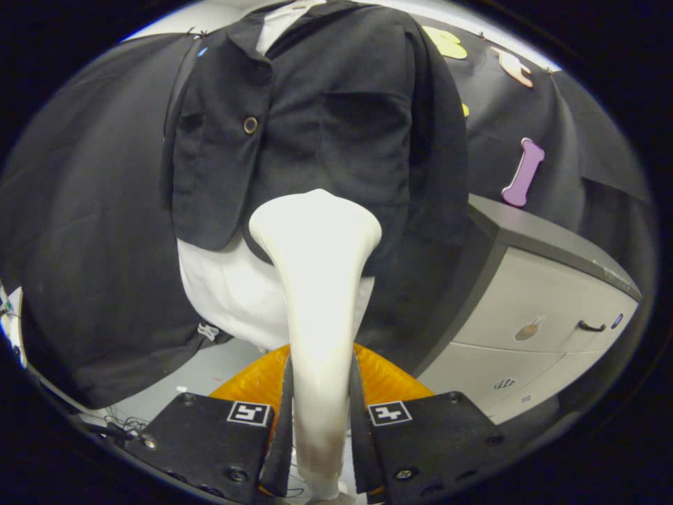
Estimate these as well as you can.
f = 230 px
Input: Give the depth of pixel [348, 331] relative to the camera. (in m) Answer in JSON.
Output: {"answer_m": 0.125}
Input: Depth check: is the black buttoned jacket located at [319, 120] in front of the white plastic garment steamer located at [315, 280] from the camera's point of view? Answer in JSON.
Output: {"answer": false}
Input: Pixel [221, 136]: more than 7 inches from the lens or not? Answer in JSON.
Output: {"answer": true}
